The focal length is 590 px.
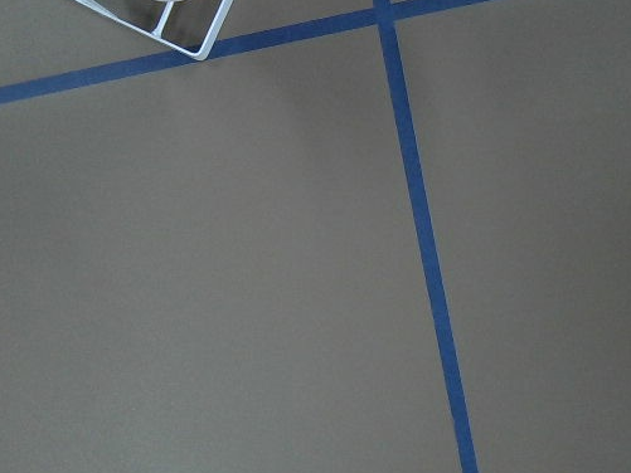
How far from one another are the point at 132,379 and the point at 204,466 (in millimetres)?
73

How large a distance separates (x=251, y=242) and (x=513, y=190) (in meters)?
0.163

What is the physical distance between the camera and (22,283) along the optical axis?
37.4 cm

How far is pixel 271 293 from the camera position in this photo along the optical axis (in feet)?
1.202

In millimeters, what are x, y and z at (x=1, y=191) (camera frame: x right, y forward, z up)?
(-194, 368, 28)

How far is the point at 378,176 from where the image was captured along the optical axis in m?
0.355

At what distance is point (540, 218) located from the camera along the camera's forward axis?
0.353 m

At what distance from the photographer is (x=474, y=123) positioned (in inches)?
13.74

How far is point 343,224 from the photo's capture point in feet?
1.179

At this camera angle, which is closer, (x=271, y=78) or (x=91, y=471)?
(x=271, y=78)

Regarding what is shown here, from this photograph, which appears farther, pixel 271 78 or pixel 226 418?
pixel 226 418

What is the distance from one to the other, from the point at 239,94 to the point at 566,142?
0.198 metres

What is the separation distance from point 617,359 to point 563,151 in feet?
0.440

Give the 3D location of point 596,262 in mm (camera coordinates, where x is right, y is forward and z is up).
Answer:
(172, 354, -16)

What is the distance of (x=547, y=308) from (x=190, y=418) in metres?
0.235

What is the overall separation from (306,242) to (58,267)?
0.156 metres

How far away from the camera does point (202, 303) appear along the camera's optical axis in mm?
369

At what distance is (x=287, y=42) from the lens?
0.349 m

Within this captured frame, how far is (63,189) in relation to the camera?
0.366 metres

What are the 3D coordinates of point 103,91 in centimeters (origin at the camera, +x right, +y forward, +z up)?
(-12.8, 35.8, 8.8)
